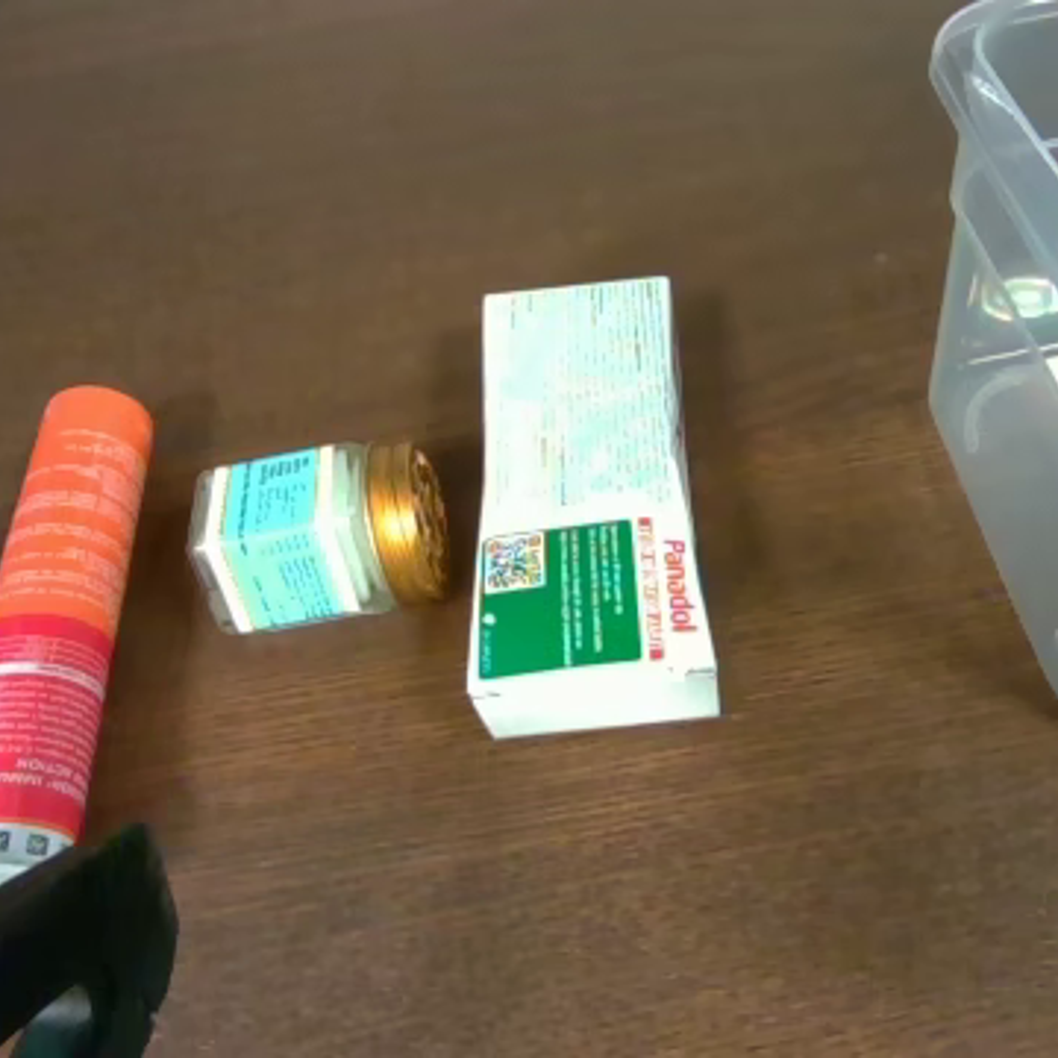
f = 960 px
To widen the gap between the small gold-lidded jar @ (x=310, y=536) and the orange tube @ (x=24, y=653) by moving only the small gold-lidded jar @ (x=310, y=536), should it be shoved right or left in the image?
right
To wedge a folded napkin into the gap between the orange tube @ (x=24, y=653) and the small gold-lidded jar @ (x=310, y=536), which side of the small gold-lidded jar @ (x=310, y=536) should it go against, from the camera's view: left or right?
left
